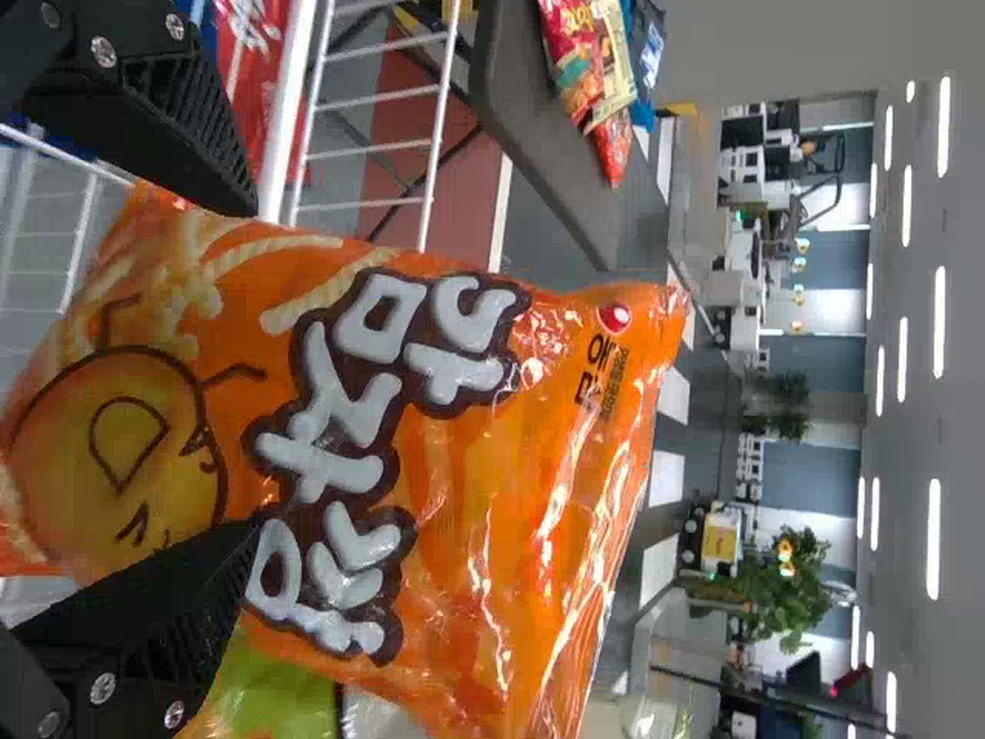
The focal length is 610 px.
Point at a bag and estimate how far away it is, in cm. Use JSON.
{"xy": [493, 462], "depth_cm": 17.3}
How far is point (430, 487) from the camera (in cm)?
17.1
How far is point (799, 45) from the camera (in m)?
1.780
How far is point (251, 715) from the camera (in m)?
0.202
